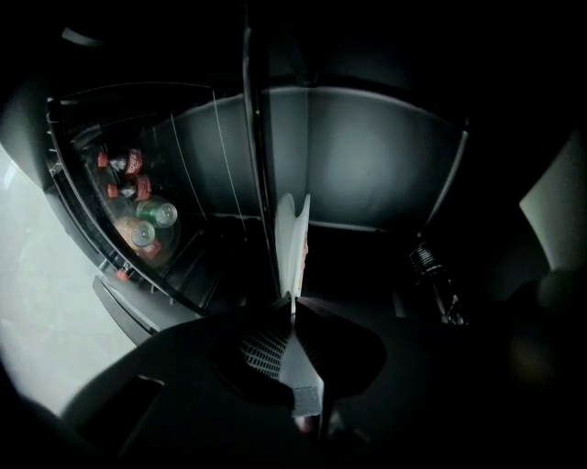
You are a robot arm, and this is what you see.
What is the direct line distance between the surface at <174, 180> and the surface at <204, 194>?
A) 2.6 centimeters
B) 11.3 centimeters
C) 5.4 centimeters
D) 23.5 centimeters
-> B
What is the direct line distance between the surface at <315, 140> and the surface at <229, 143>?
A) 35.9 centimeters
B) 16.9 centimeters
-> B
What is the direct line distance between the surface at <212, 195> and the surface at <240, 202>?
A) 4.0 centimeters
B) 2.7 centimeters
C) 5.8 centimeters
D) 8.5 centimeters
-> D
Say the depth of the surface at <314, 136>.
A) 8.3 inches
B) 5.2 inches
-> A
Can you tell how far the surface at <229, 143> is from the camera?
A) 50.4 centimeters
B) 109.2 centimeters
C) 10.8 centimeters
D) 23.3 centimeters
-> D
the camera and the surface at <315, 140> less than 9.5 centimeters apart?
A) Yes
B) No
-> B
